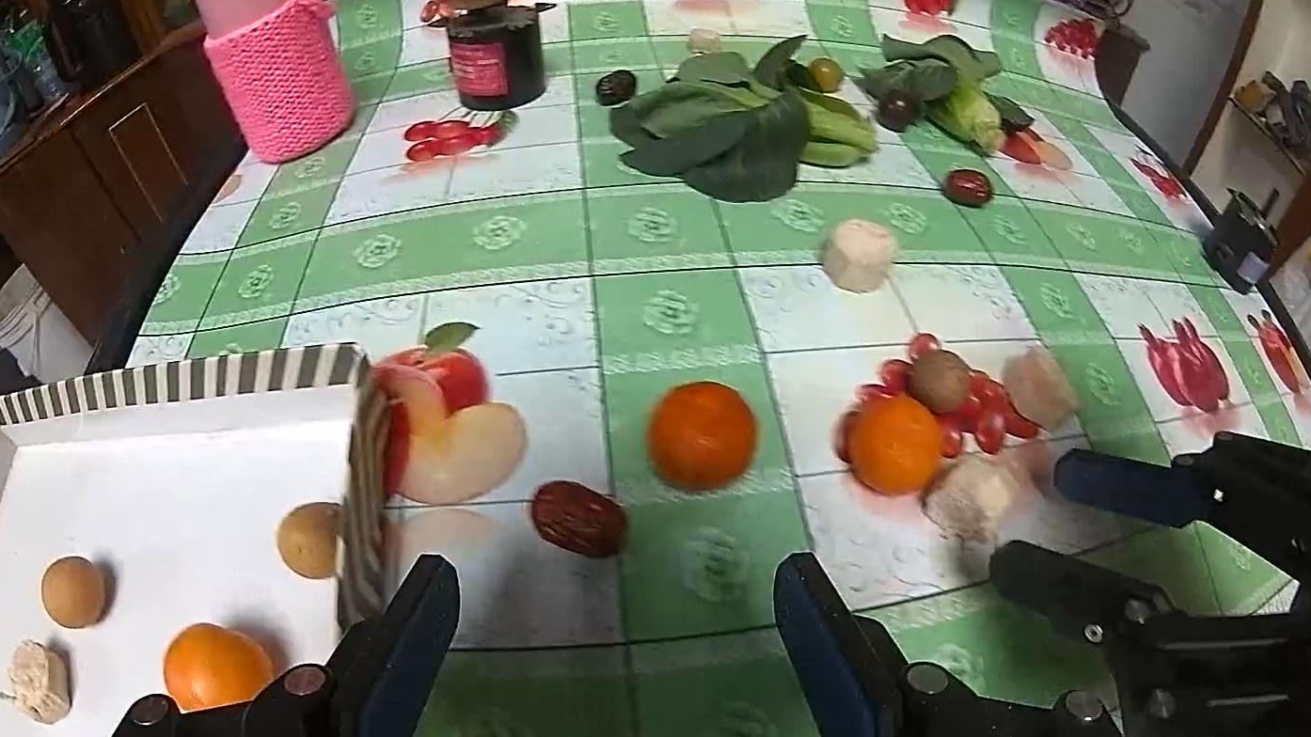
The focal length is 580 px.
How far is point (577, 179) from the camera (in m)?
0.266
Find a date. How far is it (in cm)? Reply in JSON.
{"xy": [578, 517], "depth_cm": 15.8}
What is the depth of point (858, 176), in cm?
26.6
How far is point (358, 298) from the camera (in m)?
0.227
